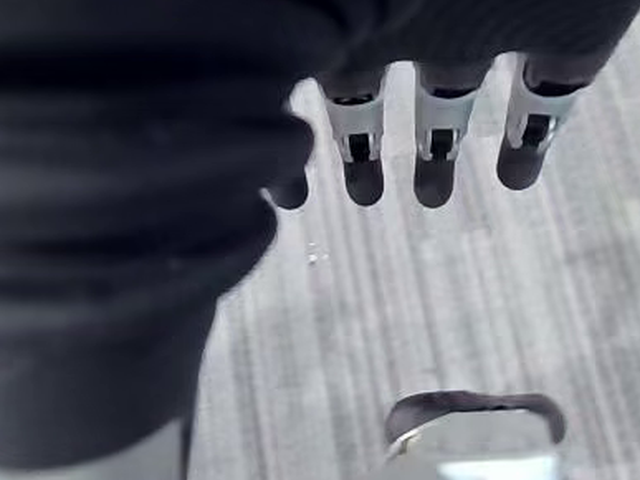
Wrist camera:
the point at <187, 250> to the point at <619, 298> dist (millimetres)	601
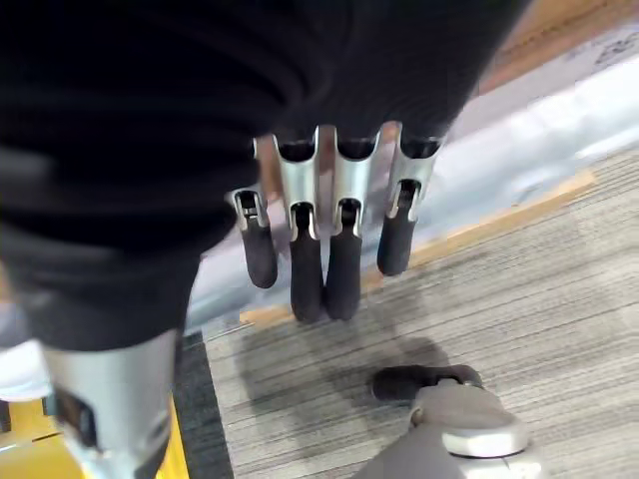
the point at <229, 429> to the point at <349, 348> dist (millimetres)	319
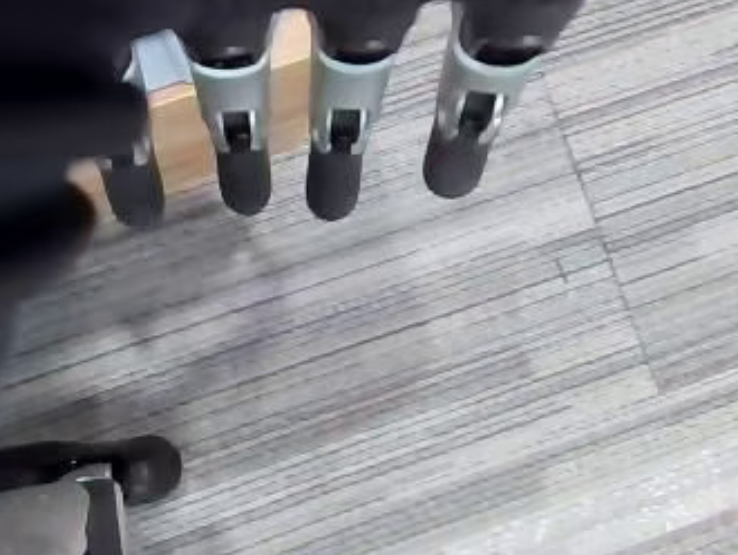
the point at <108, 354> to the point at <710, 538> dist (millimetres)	540
